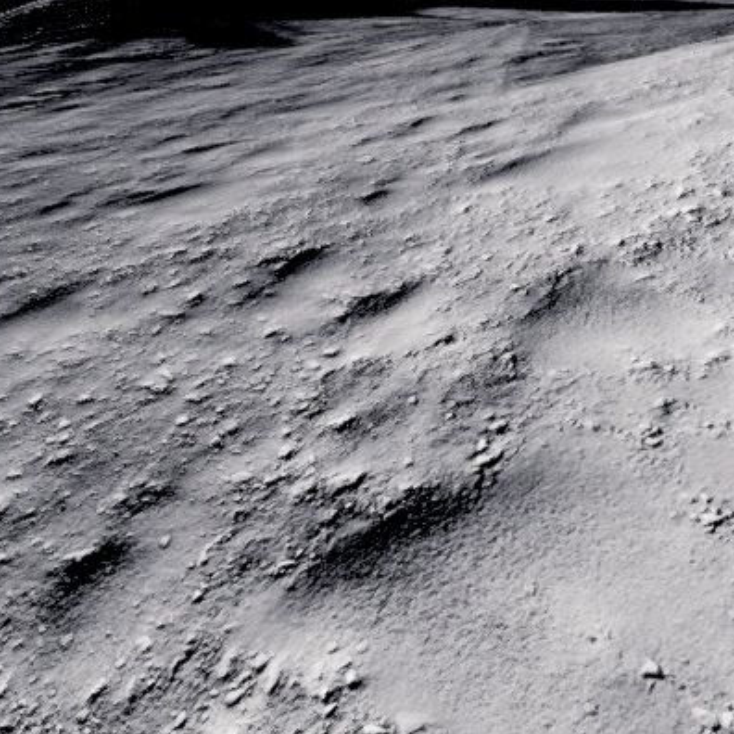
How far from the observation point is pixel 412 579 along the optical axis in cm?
224

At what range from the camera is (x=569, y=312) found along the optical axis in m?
3.27

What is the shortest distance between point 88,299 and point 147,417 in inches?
76.1

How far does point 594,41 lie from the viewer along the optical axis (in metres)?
10.8

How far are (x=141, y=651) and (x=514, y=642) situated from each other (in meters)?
1.37

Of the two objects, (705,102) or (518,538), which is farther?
(705,102)

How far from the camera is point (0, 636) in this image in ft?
8.10

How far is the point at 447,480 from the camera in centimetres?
256

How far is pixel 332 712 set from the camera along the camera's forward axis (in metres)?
1.95

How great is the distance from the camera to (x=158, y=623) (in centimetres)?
241

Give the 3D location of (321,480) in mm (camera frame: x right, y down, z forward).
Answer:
(-211, 509, 2789)

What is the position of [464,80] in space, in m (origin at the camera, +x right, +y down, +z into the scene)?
(1.62, -4.82, 9.51)

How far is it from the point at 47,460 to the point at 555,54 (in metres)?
10.6

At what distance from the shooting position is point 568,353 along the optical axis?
300cm

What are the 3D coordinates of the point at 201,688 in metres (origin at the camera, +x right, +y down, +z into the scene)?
(-0.57, 1.09, 2.15)

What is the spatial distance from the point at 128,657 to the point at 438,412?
162 cm

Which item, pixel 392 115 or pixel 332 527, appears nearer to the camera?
pixel 332 527

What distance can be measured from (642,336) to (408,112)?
659 cm

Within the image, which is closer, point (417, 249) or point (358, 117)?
point (417, 249)

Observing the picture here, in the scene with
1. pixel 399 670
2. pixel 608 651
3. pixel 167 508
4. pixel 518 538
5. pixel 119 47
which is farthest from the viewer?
pixel 119 47

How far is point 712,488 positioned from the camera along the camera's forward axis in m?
2.16

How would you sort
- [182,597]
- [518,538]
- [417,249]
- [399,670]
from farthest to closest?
[417,249] > [182,597] > [518,538] > [399,670]

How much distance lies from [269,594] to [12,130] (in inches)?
461
